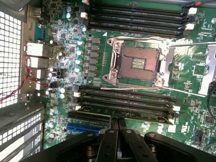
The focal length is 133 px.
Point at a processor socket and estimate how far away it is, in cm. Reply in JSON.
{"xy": [138, 63], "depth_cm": 20.3}
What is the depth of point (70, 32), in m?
0.209
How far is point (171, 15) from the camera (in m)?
0.190
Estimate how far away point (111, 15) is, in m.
0.197
